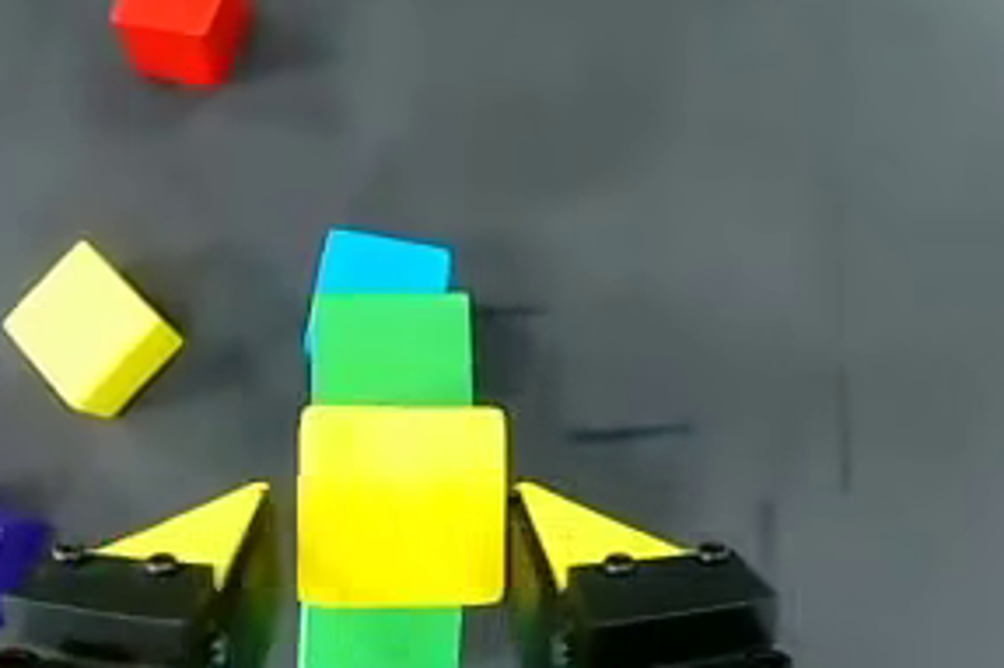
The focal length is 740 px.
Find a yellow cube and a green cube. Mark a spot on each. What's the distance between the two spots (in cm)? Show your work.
Yellow cube: pixel (82, 323), depth ~ 16.2 cm
Green cube: pixel (383, 347), depth ~ 13.6 cm
Offset in the image plane ~ 7.3 cm
Depth offset = 16.2 - 13.6 = 2.6 cm
Total distance = sqrt(offset in the image plane**2 + depth offset**2) = sqrt(7.3**2 + 2.6**2) = 7.7 cm
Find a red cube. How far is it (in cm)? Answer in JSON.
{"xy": [180, 8], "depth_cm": 19.3}
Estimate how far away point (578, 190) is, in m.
0.217
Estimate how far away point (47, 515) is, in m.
0.172
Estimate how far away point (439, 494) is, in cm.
10.1
